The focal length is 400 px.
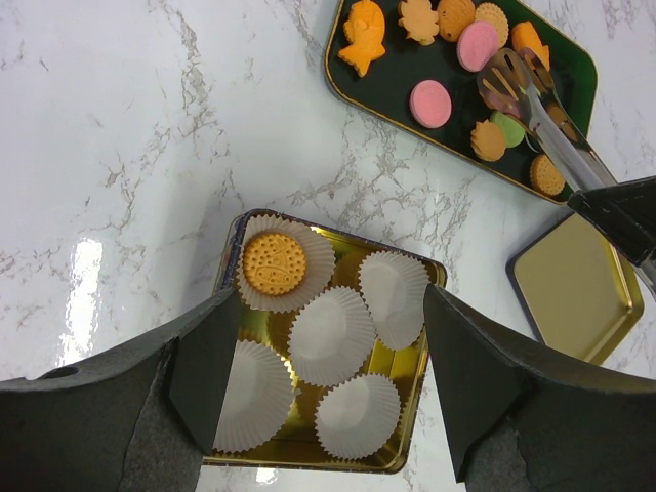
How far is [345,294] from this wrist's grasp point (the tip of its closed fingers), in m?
0.165

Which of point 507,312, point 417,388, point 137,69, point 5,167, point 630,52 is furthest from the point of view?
point 630,52

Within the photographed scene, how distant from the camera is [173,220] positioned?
0.294 metres

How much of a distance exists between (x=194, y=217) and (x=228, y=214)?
0.025 metres

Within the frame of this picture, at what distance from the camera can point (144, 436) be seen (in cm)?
7.6

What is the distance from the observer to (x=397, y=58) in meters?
0.368

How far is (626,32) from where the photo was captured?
1.692 feet

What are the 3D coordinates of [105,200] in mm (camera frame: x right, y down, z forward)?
(-159, -32, 276)

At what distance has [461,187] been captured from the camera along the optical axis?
0.403 metres

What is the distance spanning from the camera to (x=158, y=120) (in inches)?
11.42

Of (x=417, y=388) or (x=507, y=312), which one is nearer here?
(x=417, y=388)

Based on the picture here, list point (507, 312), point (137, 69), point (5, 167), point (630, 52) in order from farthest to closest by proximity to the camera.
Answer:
point (630, 52)
point (507, 312)
point (137, 69)
point (5, 167)

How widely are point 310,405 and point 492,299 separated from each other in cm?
22.8

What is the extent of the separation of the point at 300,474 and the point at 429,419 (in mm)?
134

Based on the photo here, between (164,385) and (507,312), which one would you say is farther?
(507,312)

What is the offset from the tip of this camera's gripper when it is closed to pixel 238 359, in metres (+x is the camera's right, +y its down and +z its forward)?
(-0.068, 0.064, 0.144)

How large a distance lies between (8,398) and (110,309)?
0.857ft

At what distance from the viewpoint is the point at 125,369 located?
0.250 feet

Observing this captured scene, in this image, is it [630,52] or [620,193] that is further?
[630,52]

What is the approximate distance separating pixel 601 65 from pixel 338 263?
445 mm

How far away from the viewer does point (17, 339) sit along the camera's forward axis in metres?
0.256

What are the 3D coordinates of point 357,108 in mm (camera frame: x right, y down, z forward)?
(21, -123, 356)

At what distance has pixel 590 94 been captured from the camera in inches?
17.86

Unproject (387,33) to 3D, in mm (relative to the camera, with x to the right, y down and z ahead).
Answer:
(49, -195, 364)

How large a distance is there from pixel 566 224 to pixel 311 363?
345 mm

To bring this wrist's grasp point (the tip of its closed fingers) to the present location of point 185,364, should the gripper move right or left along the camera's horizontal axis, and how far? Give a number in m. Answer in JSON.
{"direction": "left", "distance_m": 0.034}

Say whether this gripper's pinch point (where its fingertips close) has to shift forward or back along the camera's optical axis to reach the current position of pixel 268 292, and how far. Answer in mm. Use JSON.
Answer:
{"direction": "forward", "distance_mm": 156}
